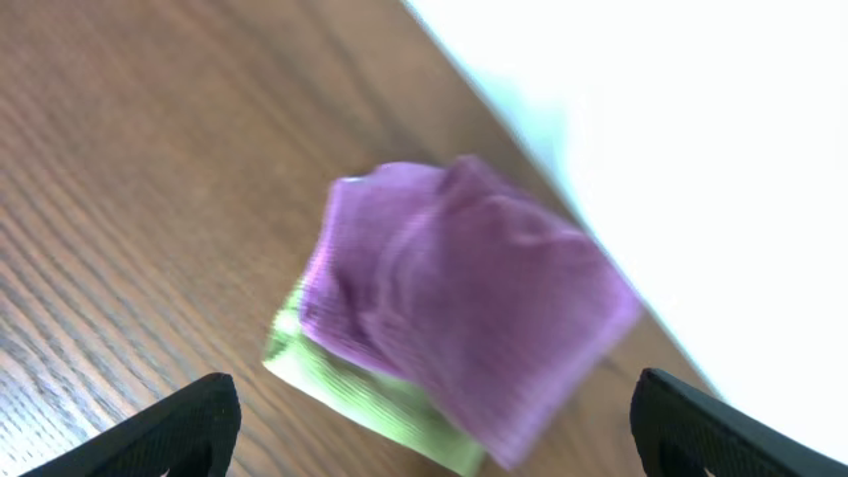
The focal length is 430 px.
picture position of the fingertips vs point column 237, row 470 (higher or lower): higher
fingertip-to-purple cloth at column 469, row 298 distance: 14cm
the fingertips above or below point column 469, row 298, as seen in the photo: below
